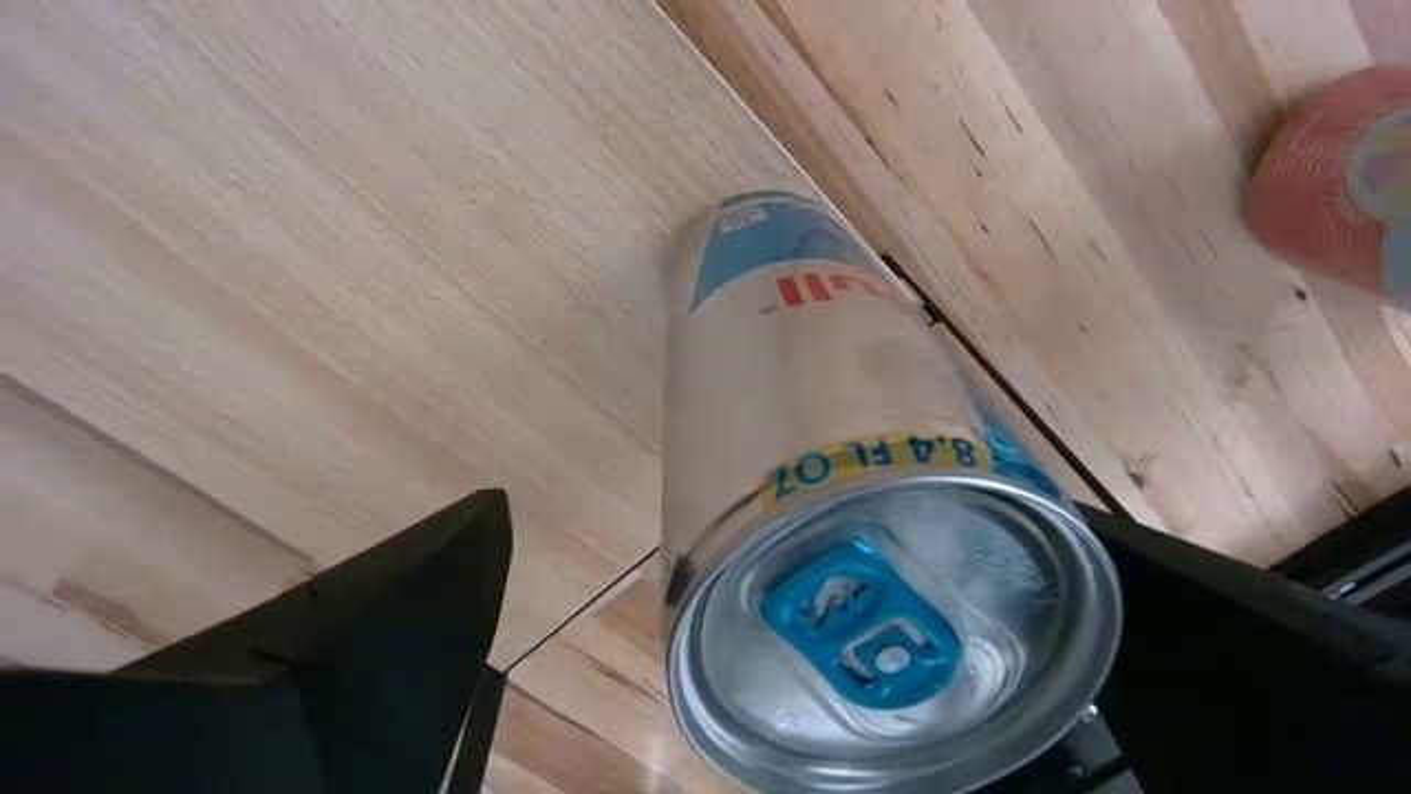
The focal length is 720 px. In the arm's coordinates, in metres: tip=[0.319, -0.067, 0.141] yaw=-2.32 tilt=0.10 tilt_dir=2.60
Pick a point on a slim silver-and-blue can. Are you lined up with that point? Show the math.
Slim silver-and-blue can: pixel (849, 442)
Where the gripper would land: (787, 519)
Offset right in the image ≈ 0.003 m
Offset up in the image ≈ 0.026 m
Image right, in the arm's axes = (cos(yaw), sin(yaw)) = (cos(-2.32), sin(-2.32)) = (-0.681, -0.732)
Image up, in the arm's axes = (-sin(yaw), cos(yaw)) = (0.732, -0.681)
Move = offset right * image right + offset up * image up = 0.003 * (-0.681, -0.732) + 0.026 * (0.732, -0.681) = (0.017, -0.020) m
Target = tip + move = (0.319, -0.067) + (0.017, -0.020) = (0.336, -0.087) m
Length of the move = sqrt(0.017^2 + (-0.020)^2) = 0.026 m
Lined up (within 0.02 m)? 0.026 >= 0.02, so no
